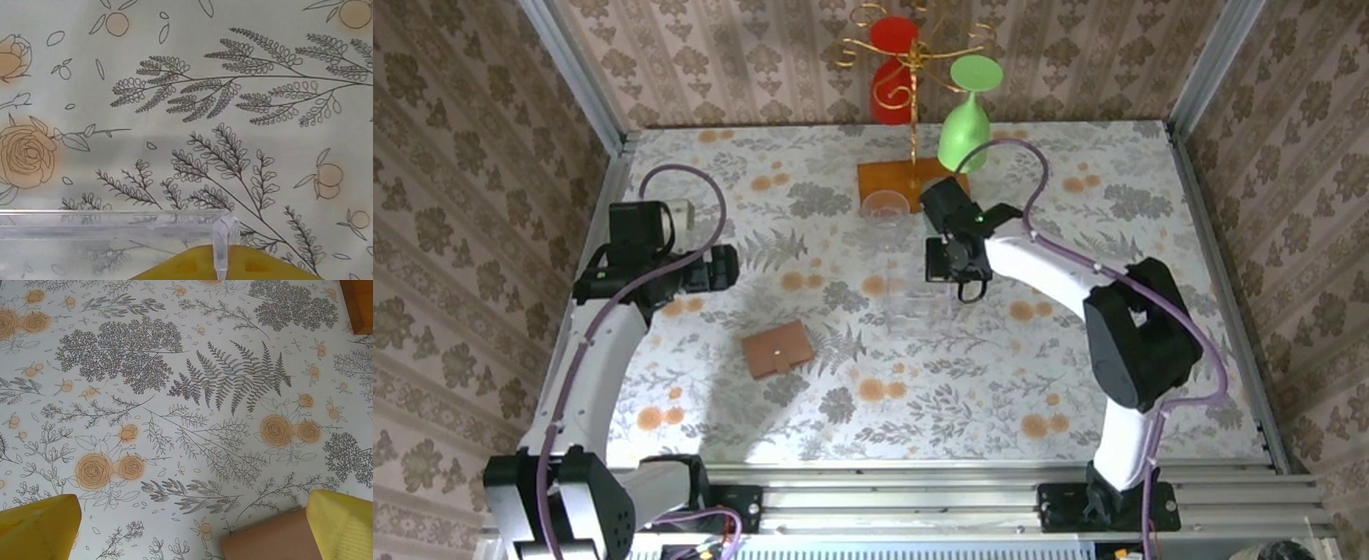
Operator: Distance, the surface at (234,156) to the surface at (37,149)? No need to be exact. Tell me briefly.
Robot: Measured point to point, the surface at (234,156) and the surface at (37,149) are 8 cm apart.
Operator: Give me the range from the camera to the surface at (322,17). No need to be exact. Tell me briefly.
Robot: Along the camera's viewing axis, the surface at (322,17) is 14 cm out.
Operator: How far does the surface at (84,195) sit from the surface at (317,97)? No need to be exact. Tell me briefly.
Robot: From the surface at (317,97) to the surface at (84,195) it is 10 cm.
Operator: How far does the surface at (37,149) lie from the point of view of this shot? No need to be exact. Tell me briefly.
Robot: The surface at (37,149) has a depth from the camera of 17 cm.
Operator: Measure how far the surface at (280,87) and the surface at (360,136) are from each other. No need to be exact. Tell me briefly.
Robot: The real-world distance between the surface at (280,87) and the surface at (360,136) is approximately 3 cm.
Operator: Need depth of the surface at (84,195) from the camera. No need to be exact. Tell me briefly.
Robot: The surface at (84,195) has a depth from the camera of 17 cm.
Operator: For this image, determine the depth of the surface at (234,156). No need to be exact. Tell me briefly.
Robot: The distance from the camera to the surface at (234,156) is 16 cm.
